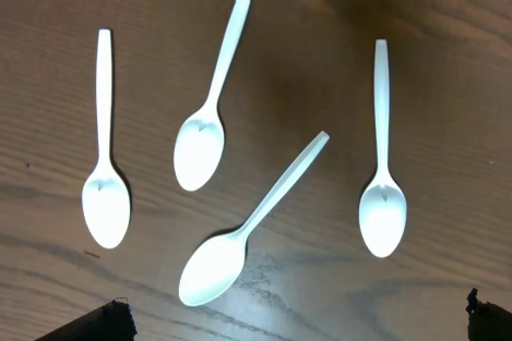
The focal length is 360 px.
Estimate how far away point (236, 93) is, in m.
0.28
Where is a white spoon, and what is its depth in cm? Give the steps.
Pixel: (383, 201)
Edge pixels: (383, 39), (383, 257)
Size in pixels = 257 - 39 = 218 px
True size ~ 17.1 cm
Distance = focal length * true size / size in pixels = 360 * 17.1 / 218 = 28.2 cm
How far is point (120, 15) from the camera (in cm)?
27.2
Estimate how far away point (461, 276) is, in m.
0.29
